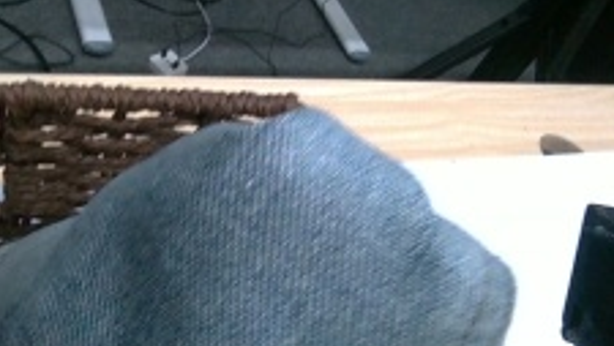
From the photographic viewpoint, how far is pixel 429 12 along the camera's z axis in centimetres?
206.0

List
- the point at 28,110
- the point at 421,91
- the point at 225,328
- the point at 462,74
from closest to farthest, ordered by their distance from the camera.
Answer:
the point at 225,328 < the point at 28,110 < the point at 421,91 < the point at 462,74

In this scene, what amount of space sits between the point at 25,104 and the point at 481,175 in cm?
32.6

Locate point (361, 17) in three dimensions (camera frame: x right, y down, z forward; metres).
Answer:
(0.160, -0.477, 1.868)

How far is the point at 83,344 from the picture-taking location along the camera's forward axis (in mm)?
88

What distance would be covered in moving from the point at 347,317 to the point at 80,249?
45 millimetres

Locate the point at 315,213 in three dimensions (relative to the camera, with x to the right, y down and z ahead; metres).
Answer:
(0.001, 0.006, 0.080)

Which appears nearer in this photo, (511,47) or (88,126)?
(88,126)

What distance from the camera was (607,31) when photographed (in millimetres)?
1471

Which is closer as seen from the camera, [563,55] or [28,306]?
[28,306]

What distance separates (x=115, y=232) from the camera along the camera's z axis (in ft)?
0.298

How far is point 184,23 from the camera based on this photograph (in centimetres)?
150.8

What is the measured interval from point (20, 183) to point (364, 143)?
12.2 centimetres

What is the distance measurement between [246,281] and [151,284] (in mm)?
15

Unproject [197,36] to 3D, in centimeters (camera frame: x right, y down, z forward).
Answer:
(-28.0, -34.7, 149.3)

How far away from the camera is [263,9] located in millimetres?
1690

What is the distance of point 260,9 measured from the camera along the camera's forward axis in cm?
168.5

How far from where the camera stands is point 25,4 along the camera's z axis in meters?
1.327

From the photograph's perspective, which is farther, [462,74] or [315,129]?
[462,74]

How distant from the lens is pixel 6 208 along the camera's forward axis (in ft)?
0.567

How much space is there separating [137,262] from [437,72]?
1.614m

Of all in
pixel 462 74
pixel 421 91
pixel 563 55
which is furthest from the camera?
pixel 462 74
